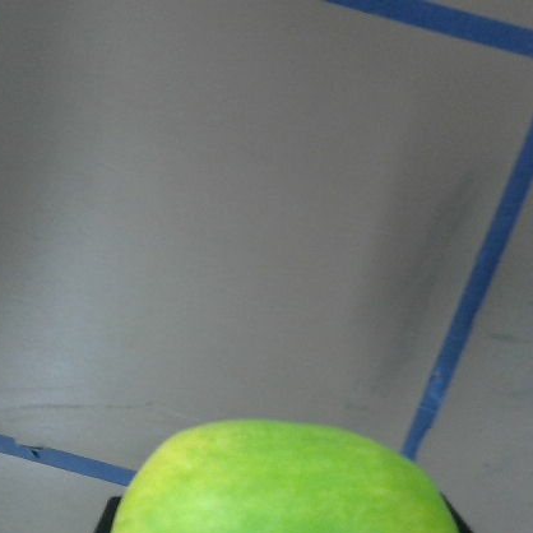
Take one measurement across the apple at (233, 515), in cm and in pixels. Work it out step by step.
Actual size ~ 8.4 cm
Edge pixels: (116, 515), (450, 515)
Size in pixels = 450 - 116 = 334 px
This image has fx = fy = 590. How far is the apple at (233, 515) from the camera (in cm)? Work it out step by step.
Depth = focal length * actual size / size in pixels = 590 * 8.4 / 334 = 14.8 cm
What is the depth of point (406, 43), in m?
0.242
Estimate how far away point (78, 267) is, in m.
0.274
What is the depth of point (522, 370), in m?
0.273
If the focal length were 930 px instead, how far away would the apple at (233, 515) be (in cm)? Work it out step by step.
Depth = focal length * actual size / size in pixels = 930 * 8.4 / 334 = 23.4 cm
